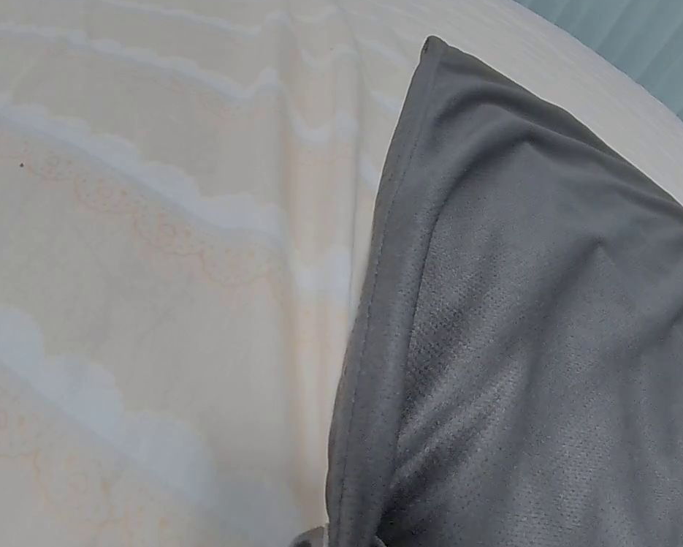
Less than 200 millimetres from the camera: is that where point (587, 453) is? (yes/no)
Yes.
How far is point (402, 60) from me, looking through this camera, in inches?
10.9 inches.
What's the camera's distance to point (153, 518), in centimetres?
7.1 centimetres.
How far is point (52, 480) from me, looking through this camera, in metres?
0.069 metres.
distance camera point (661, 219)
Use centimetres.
23.7 centimetres.
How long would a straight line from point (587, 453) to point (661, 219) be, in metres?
0.226 metres.
